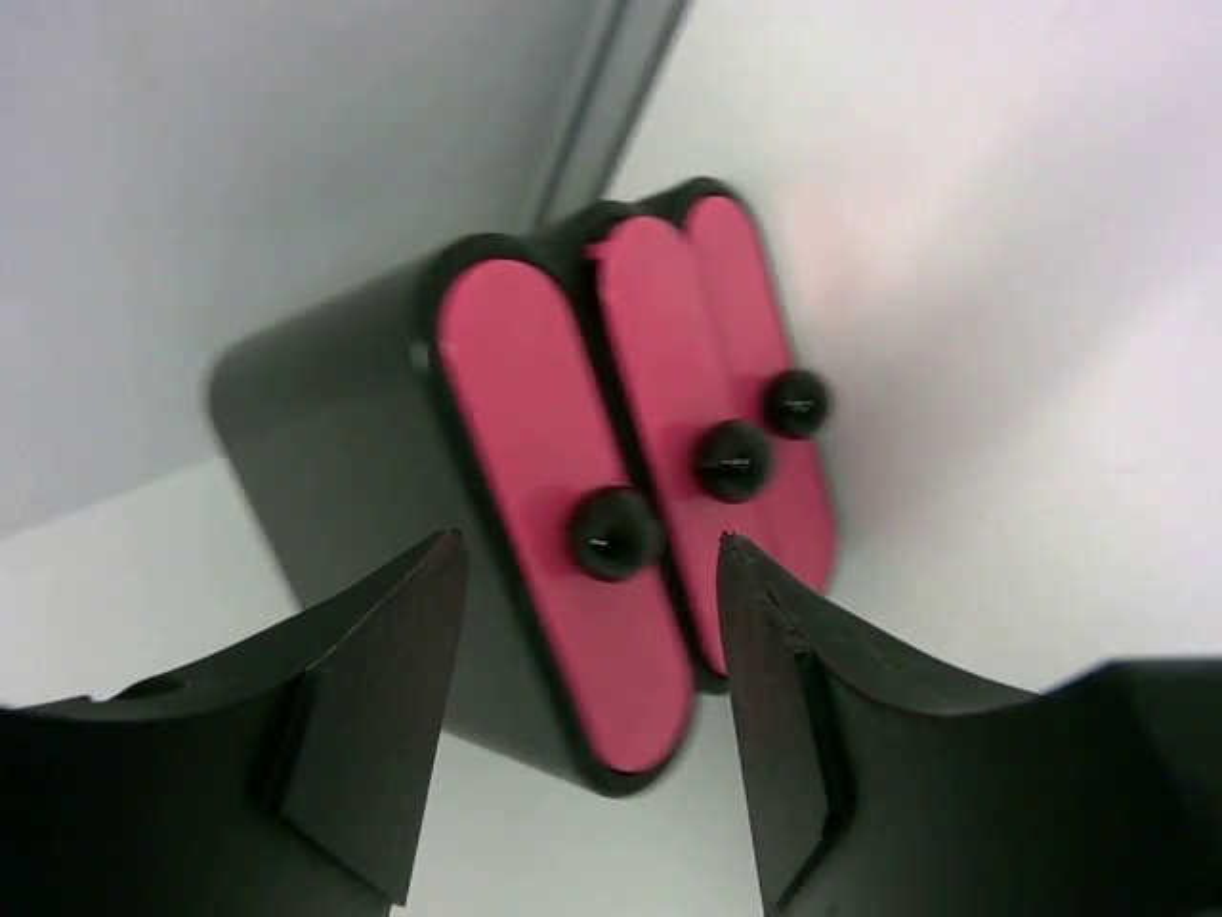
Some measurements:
Operator: Determine the physical width of the knob at (617,539). Answer in centimeters.
Robot: 2.8 centimeters
Operator: Find the depth of the knob at (617,539). Answer in centimeters.
Robot: 22.3 centimeters
